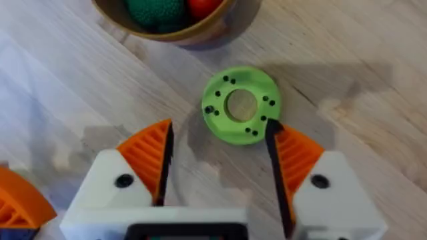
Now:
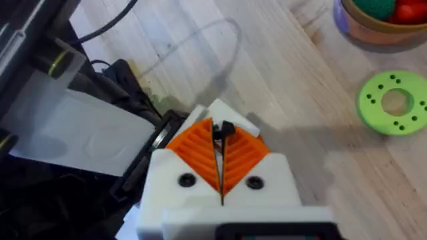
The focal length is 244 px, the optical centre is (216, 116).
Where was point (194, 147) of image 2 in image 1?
on the gripper
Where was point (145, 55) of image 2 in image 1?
out of view
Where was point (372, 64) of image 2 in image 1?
[207, 64]
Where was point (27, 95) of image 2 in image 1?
out of view
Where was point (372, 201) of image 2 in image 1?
[258, 216]
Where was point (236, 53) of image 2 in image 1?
[62, 95]
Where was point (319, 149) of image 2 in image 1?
[188, 178]
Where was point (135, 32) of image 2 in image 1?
out of view
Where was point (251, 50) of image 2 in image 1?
[76, 86]
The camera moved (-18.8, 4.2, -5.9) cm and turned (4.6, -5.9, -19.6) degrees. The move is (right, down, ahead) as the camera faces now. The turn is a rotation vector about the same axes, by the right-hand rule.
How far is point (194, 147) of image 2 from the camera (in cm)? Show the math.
Same point in image 1: it moves with the camera, so can't triangulate
Estimated depth ≈ 14.5 cm
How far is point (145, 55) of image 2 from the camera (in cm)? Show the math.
Same point in image 1: out of view, so can't triangulate
Estimated depth ≈ 45.5 cm
